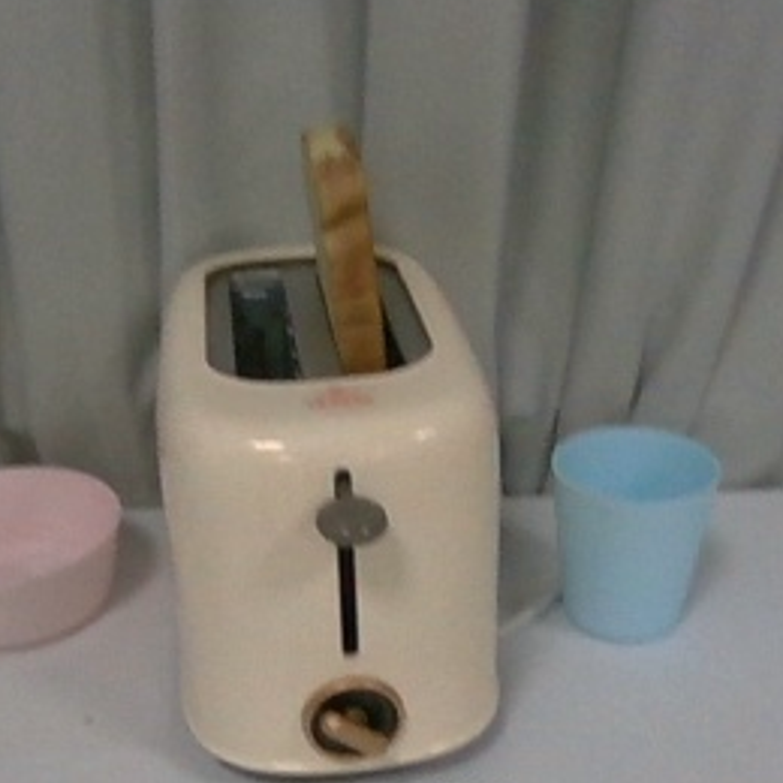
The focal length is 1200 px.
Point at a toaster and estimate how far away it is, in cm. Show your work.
Pixel: (329, 492)
Endpoints: (166, 519), (497, 500)
Size in pixels = sqrt((497 - 166)^2 + (519 - 500)^2) = 332 px
Real size ≈ 12.4 cm
Depth = focal length * real size / size in pixels = 1200 * 12.4 / 332 = 44.8 cm
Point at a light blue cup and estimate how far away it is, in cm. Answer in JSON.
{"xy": [642, 522], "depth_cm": 53.0}
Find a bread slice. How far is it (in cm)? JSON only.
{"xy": [335, 176], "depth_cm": 46.0}
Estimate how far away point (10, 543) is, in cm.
64.0
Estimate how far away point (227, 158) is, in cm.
56.0
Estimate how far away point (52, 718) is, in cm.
53.7
